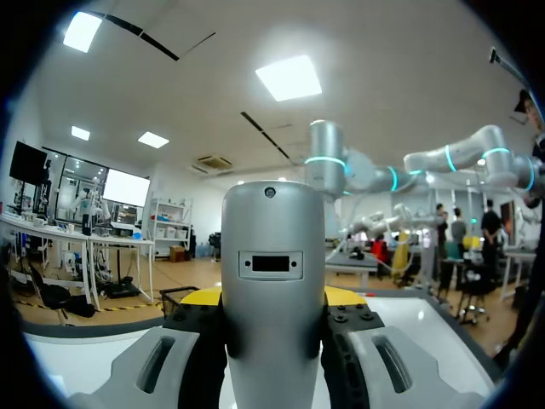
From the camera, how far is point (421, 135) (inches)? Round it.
83 in
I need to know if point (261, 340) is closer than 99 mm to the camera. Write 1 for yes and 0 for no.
1
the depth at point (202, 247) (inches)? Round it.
197 in
